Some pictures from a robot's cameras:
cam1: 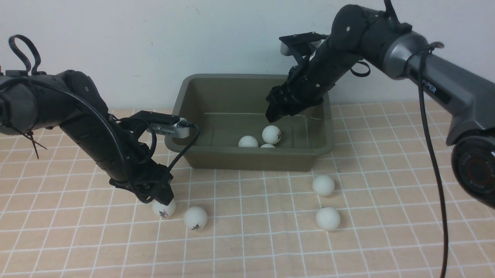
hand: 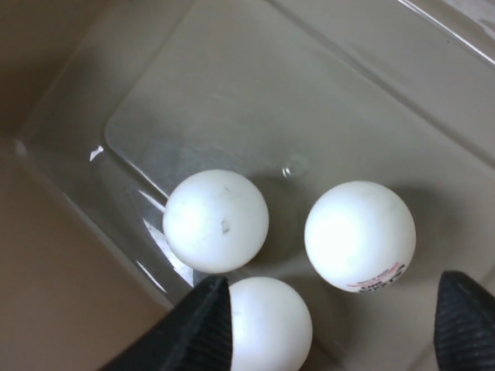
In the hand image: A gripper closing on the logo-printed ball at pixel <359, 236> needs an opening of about 3.8 cm.
